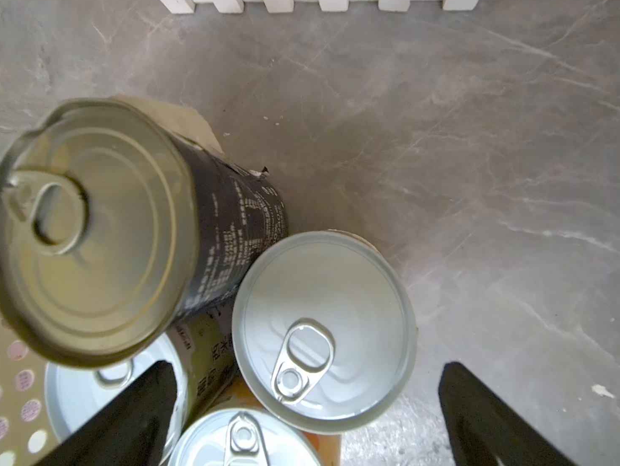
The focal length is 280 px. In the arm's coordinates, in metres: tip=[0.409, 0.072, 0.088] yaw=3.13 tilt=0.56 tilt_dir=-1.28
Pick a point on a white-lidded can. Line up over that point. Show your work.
White-lidded can: at (324, 333)
Spot straight below the gripper: (313, 350)
Gap right in the image ≈ 0.004 m
Gap up in the image ≈ 0.007 m
Image right, in the arm's axes = (cos(yaw), sin(yaw)) = (cos(3.13), sin(3.13)) = (-1.000, 0.012)
Image up, in the arm's axes = (-sin(yaw), cos(yaw)) = (-0.012, -1.000)
Move = gap right × image right + gap up × image up = 0.004 × (-1.000, 0.012) + 0.007 × (-0.012, -1.000) = (-0.004, -0.007) m
Target = tip + move = (0.409, 0.072) + (-0.004, -0.007) = (0.405, 0.065) m
Distance to move = √((-0.004)² + (-0.007)²) = 0.008 m
Lined up before the move (within 0.02 m)? 0.008 < 0.02, so yes
